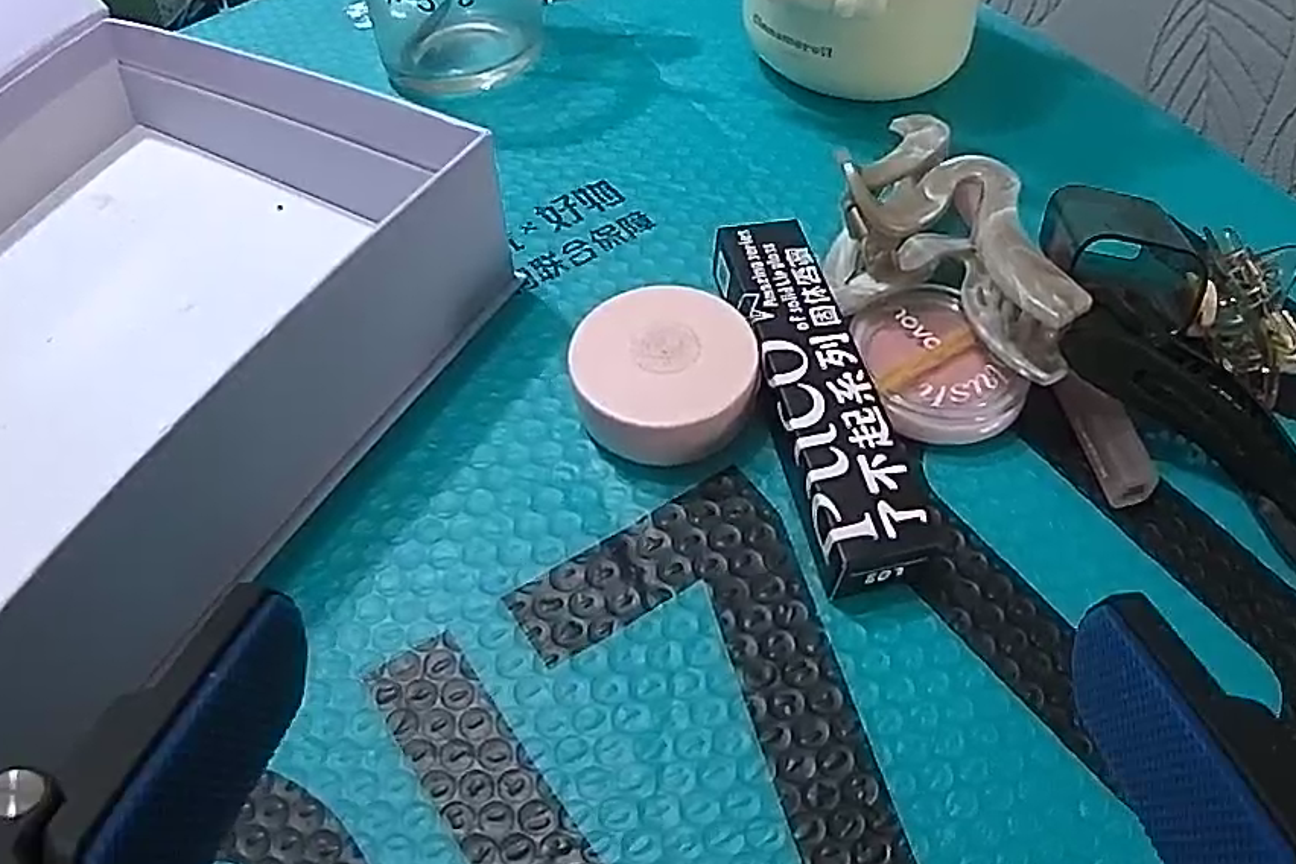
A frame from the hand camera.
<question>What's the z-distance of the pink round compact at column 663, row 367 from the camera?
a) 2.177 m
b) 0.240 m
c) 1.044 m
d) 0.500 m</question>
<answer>b</answer>
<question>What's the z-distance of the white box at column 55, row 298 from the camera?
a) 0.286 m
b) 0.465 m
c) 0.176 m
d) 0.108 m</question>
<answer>a</answer>
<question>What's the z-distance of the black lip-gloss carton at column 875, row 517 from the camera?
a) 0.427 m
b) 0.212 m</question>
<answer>b</answer>
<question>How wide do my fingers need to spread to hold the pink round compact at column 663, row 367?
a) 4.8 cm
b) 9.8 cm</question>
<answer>a</answer>
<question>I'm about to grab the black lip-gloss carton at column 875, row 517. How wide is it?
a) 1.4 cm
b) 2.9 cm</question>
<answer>b</answer>
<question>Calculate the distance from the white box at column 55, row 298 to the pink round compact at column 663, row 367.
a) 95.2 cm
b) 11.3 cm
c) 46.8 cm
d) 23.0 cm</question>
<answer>d</answer>
